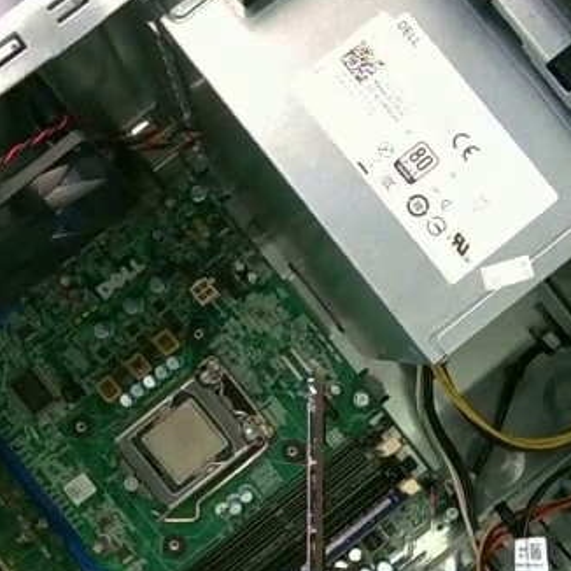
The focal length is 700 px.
Prompt: Which way does the green motherboard at (111, 431) travel if it's shoved outward, away from the photo's middle, right or left?
Options: right | left
Response: left

Prompt: If I push the green motherboard at (111, 431) from its left side, will it move away from the centre or toward the centre of the photo?
Options: toward the centre | away from the centre
Response: toward the centre

